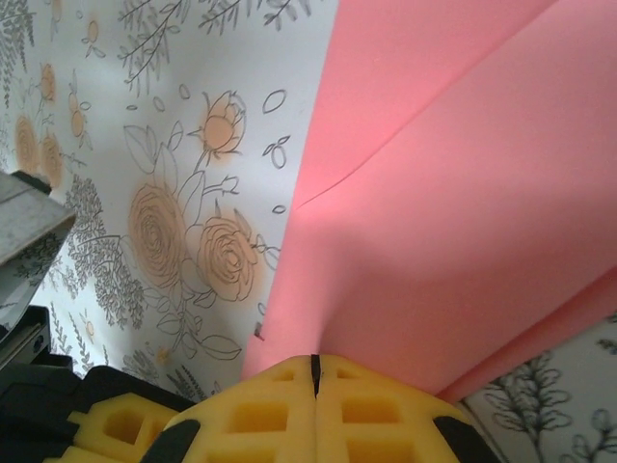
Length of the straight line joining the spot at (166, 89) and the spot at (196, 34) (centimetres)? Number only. 2.2
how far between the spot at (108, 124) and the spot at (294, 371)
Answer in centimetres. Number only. 13.0
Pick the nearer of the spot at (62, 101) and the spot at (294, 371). spot at (294, 371)
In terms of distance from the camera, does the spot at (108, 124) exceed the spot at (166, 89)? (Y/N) Y
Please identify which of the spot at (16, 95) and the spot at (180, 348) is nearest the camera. spot at (180, 348)
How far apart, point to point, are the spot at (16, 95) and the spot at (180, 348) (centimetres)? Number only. 19.4
